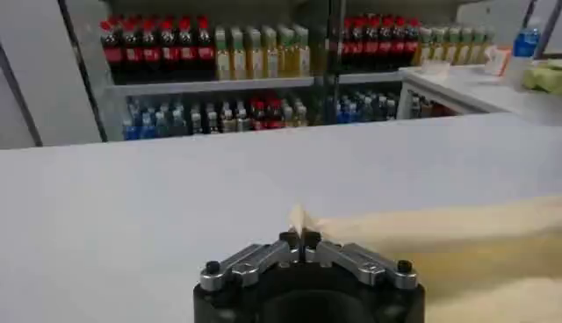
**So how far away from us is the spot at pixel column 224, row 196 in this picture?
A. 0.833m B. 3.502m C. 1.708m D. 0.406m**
D

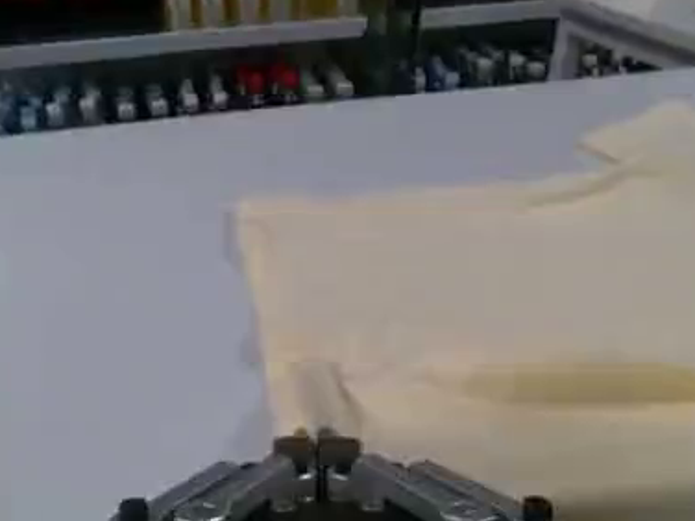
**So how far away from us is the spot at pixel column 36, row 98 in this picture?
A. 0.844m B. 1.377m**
B

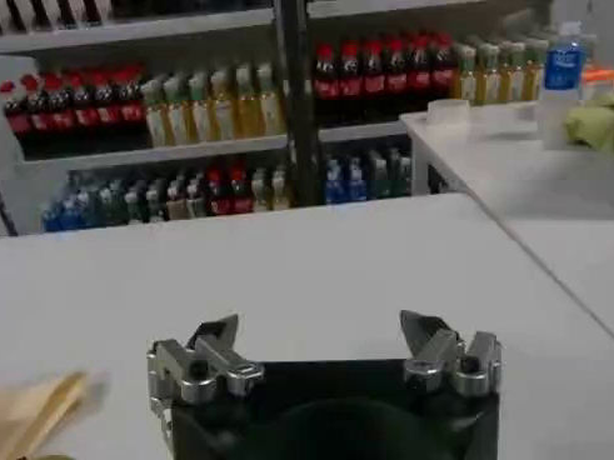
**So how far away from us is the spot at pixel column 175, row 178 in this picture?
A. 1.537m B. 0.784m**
A

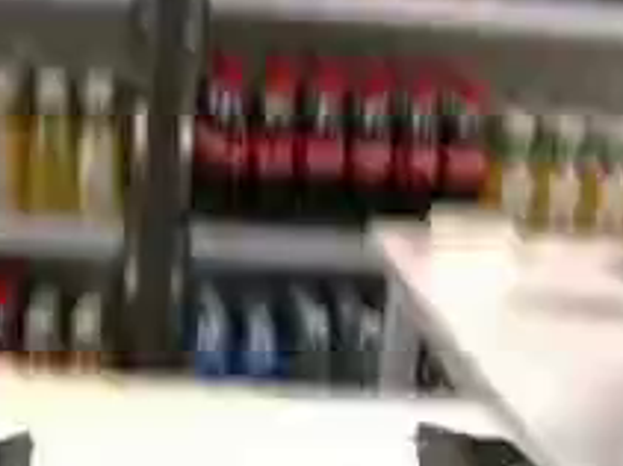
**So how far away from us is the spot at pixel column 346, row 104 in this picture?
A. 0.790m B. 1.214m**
B

